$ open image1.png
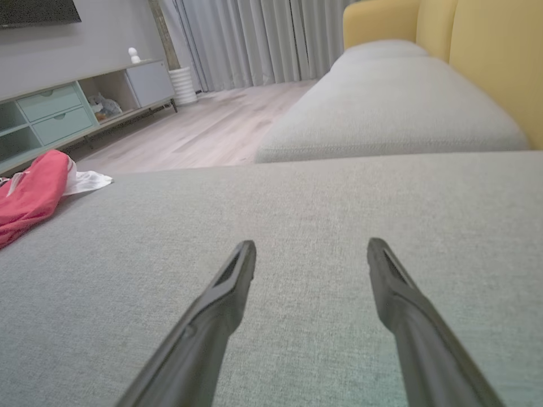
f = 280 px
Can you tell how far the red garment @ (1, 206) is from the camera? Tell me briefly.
Somewhere near 0.39 m.
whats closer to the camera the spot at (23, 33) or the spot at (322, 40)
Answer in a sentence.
It looks like the spot at (23, 33) is nearer.
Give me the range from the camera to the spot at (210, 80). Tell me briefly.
Roughly 3.91 m from the viewpoint.
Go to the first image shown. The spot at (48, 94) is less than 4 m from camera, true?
Yes.
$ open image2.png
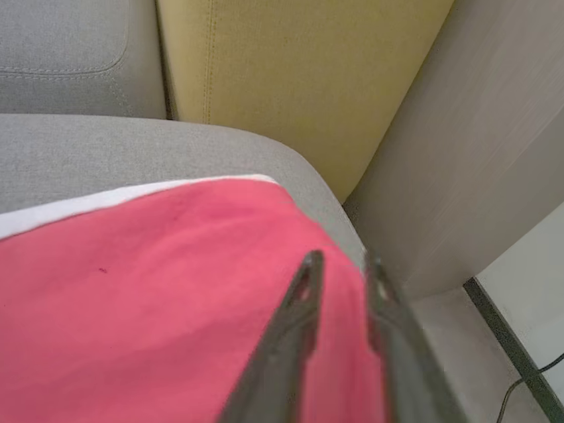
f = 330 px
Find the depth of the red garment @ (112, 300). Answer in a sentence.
It's 0.18 m away.
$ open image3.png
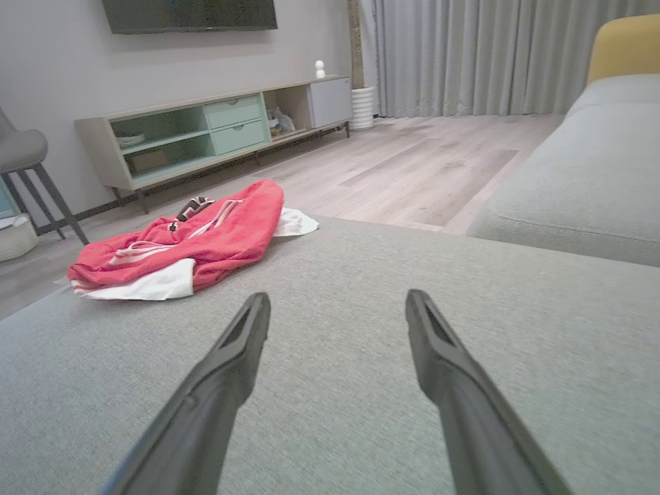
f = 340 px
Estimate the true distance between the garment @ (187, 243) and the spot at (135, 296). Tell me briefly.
About 0.07 m, straight-line.
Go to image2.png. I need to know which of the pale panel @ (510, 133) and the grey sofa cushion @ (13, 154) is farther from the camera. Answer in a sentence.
It would be the pale panel.
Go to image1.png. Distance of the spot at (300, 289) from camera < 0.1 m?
No.
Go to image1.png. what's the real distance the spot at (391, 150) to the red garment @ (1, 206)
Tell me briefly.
Approximately 0.60 m.
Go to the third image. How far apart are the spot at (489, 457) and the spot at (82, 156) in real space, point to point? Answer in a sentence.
They're about 2.35 m apart.
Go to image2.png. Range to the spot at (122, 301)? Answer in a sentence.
The camera is 0.18 m from the spot at (122, 301).
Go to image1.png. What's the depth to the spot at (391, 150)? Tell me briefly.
Depth: 0.51 m.
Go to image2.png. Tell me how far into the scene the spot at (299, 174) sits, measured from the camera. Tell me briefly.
Somewhere near 0.33 m.
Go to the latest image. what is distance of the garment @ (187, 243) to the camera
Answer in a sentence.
I'd estimate 0.36 m.
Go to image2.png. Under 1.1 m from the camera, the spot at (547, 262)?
Yes.
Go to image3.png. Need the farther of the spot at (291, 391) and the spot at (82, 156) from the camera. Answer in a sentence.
The spot at (82, 156) is more distant.
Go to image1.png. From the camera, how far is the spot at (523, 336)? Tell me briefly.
0.13 m from the camera.
